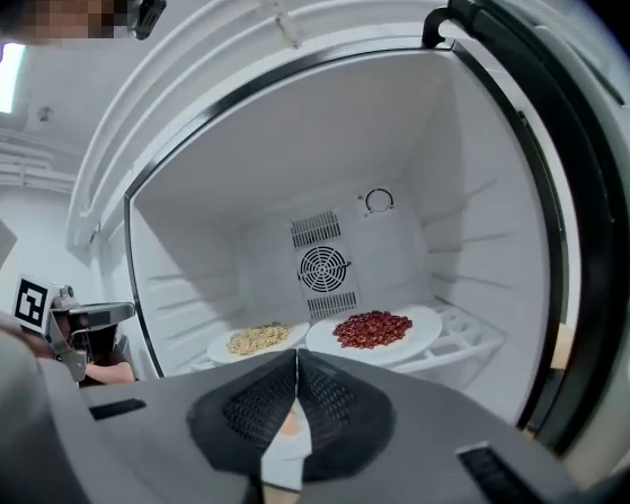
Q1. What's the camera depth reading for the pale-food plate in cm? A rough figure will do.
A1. From the viewpoint of this photo, the pale-food plate is 19 cm away.

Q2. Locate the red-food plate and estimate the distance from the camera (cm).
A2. column 432, row 326, 15 cm

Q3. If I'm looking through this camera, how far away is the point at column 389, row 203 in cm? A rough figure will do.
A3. Looking through the camera, the point at column 389, row 203 is about 28 cm away.

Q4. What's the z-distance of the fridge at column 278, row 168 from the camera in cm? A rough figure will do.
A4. The distance between the lens and the fridge at column 278, row 168 is 20 cm.

